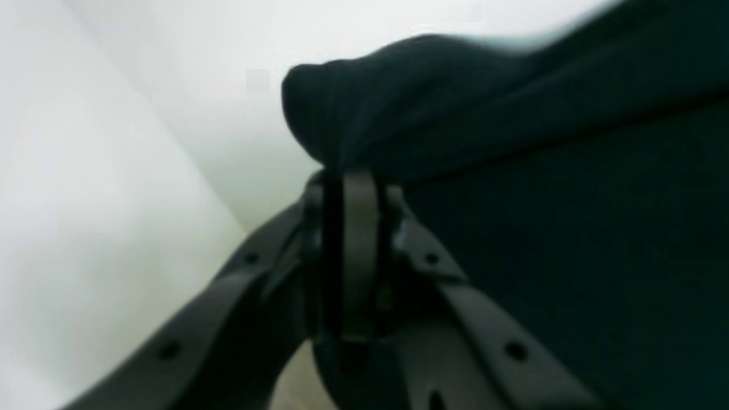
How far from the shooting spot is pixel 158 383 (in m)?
0.05

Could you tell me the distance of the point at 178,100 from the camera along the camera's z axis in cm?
58.5

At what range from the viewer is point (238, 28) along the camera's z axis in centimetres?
52.8

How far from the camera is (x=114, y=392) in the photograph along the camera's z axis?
0.05 meters

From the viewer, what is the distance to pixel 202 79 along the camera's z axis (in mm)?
573

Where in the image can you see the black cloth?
(603, 208)

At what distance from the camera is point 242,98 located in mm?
586

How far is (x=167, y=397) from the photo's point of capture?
0.05 m

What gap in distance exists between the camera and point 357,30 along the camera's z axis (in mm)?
518
